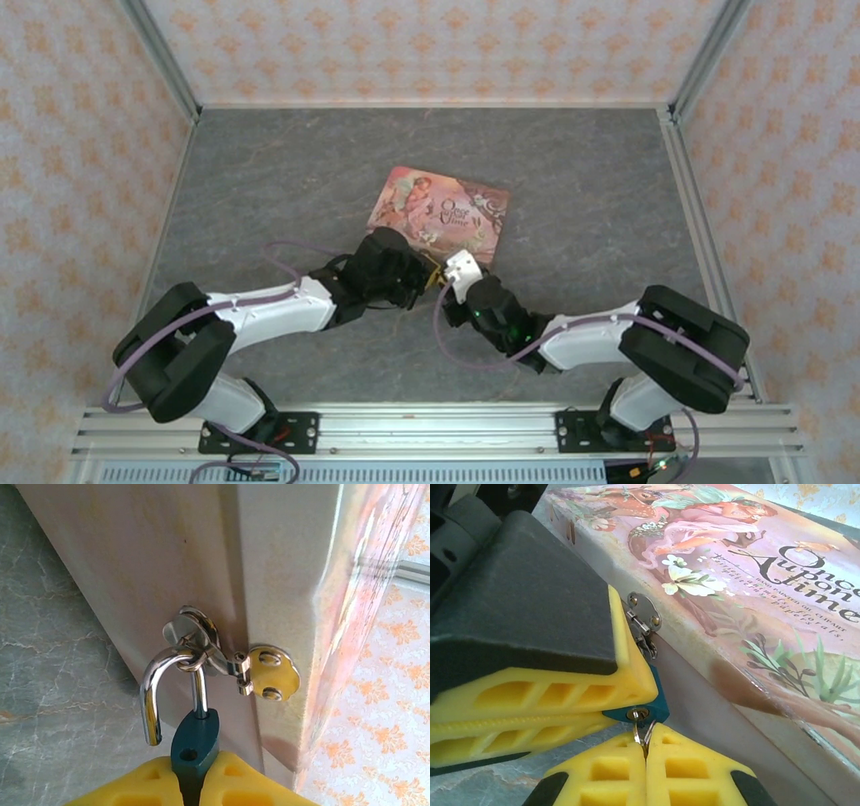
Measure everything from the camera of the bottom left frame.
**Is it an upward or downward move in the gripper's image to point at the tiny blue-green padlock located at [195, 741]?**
Up

